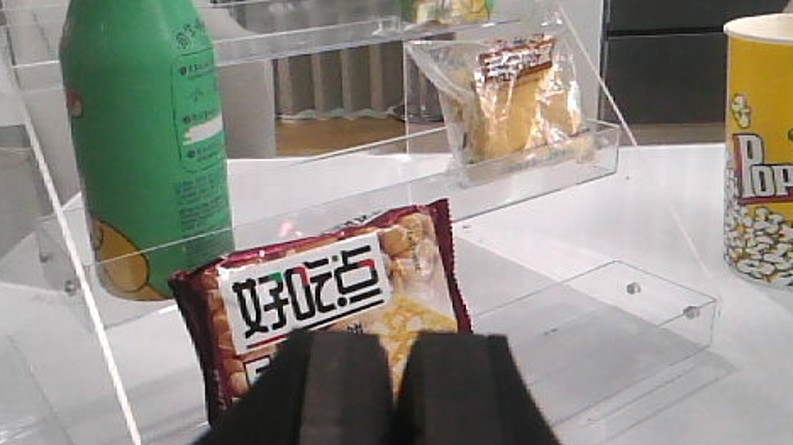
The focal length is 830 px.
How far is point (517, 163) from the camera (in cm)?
49.7
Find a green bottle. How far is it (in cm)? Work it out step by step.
Pixel: (136, 49)
Edges: (64, 74), (213, 50)
Apparent size = sqrt((213 - 64)**2 + (74 - 50)**2) = 151 px
Physical size ~ 6.3 cm
Distance = focal length * physical size / apparent size = 830 * 6.3 / 151 = 34.6 cm
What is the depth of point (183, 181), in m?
0.371
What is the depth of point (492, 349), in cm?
11.2
